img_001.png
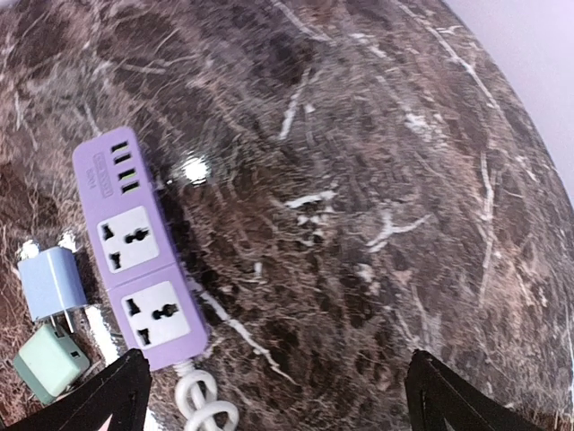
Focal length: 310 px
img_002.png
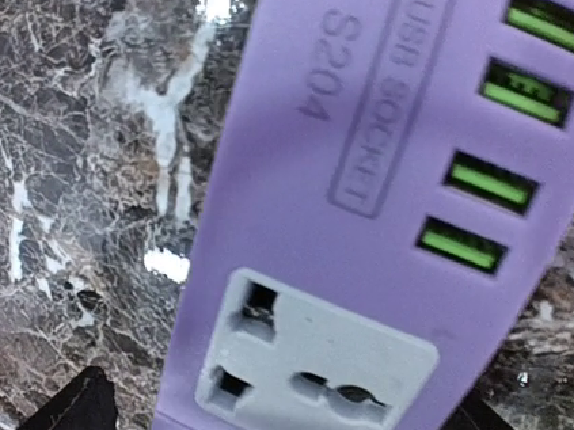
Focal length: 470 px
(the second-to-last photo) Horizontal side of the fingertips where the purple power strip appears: left
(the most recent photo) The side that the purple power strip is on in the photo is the right.
